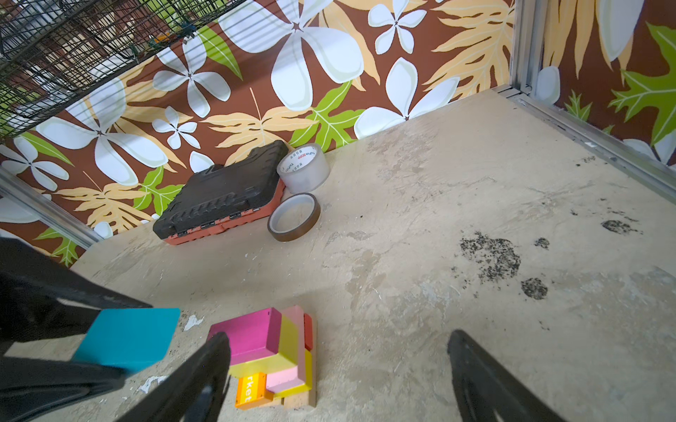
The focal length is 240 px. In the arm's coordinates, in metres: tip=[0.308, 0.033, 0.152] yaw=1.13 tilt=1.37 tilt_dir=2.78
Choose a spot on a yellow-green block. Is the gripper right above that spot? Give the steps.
Yellow-green block: pixel (289, 343)
Spot straight below the gripper: below the picture
Error right in the picture ≈ -0.073 m
Error up in the picture ≈ 0.044 m
Picture right, in the arm's axes = (cos(yaw), sin(yaw)) = (cos(1.13), sin(1.13)) = (0.427, 0.904)
Picture up, in the arm's axes = (-sin(yaw), cos(yaw)) = (-0.904, 0.427)
Move = error right * picture right + error up * picture up = -0.073 * (0.427, 0.904) + 0.044 * (-0.904, 0.427) = (-0.071, -0.047) m
Target = tip + move = (0.308, 0.033) + (-0.071, -0.047) = (0.237, -0.014) m
Length of the move = sqrt((-0.071)^2 + (-0.047)^2) = 0.085 m
Lined up (within 0.02 m)? 0.085 >= 0.02, so no
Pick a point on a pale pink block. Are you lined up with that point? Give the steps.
Pale pink block: pixel (285, 380)
Spot straight below the gripper: below the picture
Error right in the picture ≈ -0.083 m
Error up in the picture ≈ 0.026 m
Picture right, in the arm's axes = (cos(yaw), sin(yaw)) = (cos(1.13), sin(1.13)) = (0.427, 0.904)
Picture up, in the arm's axes = (-sin(yaw), cos(yaw)) = (-0.904, 0.427)
Move = error right * picture right + error up * picture up = -0.083 * (0.427, 0.904) + 0.026 * (-0.904, 0.427) = (-0.059, -0.064) m
Target = tip + move = (0.308, 0.033) + (-0.059, -0.064) = (0.249, -0.031) m
Length of the move = sqrt((-0.059)^2 + (-0.064)^2) = 0.087 m
Lined up (within 0.02 m)? 0.087 >= 0.02, so no
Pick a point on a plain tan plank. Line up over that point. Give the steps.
Plain tan plank: pixel (298, 400)
Spot straight below the gripper: below the picture
Error right in the picture ≈ -0.086 m
Error up in the picture ≈ 0.020 m
Picture right, in the arm's axes = (cos(yaw), sin(yaw)) = (cos(1.13), sin(1.13)) = (0.427, 0.904)
Picture up, in the arm's axes = (-sin(yaw), cos(yaw)) = (-0.904, 0.427)
Move = error right * picture right + error up * picture up = -0.086 * (0.427, 0.904) + 0.020 * (-0.904, 0.427) = (-0.055, -0.069) m
Target = tip + move = (0.308, 0.033) + (-0.055, -0.069) = (0.253, -0.036) m
Length of the move = sqrt((-0.055)^2 + (-0.069)^2) = 0.088 m
Lined up before the move (within 0.02 m)? 0.088 >= 0.02, so no
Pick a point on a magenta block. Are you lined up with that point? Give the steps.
Magenta block: pixel (248, 336)
Spot straight below the gripper: below the picture
Error right in the picture ≈ -0.089 m
Error up in the picture ≈ 0.040 m
Picture right, in the arm's axes = (cos(yaw), sin(yaw)) = (cos(1.13), sin(1.13)) = (0.427, 0.904)
Picture up, in the arm's axes = (-sin(yaw), cos(yaw)) = (-0.904, 0.427)
Move = error right * picture right + error up * picture up = -0.089 * (0.427, 0.904) + 0.040 * (-0.904, 0.427) = (-0.074, -0.063) m
Target = tip + move = (0.308, 0.033) + (-0.074, -0.063) = (0.234, -0.030) m
Length of the move = sqrt((-0.074)^2 + (-0.063)^2) = 0.097 m
Lined up (within 0.02 m)? 0.097 >= 0.02, so no
